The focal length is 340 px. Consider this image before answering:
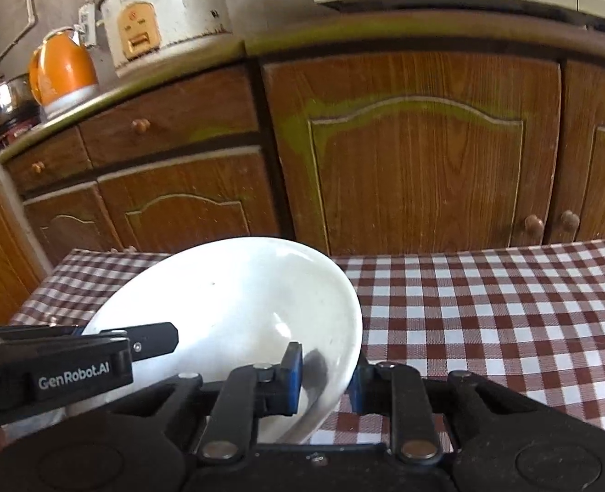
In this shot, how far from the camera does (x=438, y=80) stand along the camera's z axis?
33.5 cm

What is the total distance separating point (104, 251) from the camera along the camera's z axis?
0.676 meters

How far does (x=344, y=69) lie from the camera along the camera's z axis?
36.1cm

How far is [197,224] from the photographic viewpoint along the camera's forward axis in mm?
568

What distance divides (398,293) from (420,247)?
0.179 m

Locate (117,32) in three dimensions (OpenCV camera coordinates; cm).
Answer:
(-36.0, -41.6, 49.4)

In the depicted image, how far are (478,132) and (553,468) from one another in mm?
394

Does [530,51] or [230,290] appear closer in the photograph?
[230,290]

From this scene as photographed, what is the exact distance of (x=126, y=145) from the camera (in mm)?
514

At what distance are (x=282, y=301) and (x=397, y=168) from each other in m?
0.292

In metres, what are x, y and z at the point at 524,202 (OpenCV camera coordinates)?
(0.285, -0.060, 0.373)

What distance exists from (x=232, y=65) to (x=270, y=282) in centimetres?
34.7

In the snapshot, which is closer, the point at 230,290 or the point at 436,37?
the point at 230,290

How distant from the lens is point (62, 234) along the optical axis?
0.697 meters

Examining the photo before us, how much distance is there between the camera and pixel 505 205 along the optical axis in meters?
0.386

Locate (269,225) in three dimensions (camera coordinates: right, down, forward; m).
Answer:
(-0.052, -0.032, 0.533)

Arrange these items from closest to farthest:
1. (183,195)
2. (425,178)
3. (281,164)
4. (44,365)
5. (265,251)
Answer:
(44,365)
(265,251)
(425,178)
(281,164)
(183,195)

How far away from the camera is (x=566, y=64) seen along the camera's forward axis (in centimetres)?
26.3

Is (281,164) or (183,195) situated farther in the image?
(183,195)

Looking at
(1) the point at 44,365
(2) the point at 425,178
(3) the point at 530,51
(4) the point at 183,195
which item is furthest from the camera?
(4) the point at 183,195

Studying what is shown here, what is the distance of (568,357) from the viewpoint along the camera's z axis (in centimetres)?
19.8

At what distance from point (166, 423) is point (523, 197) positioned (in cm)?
45.0

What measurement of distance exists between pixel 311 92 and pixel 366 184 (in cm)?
13.7
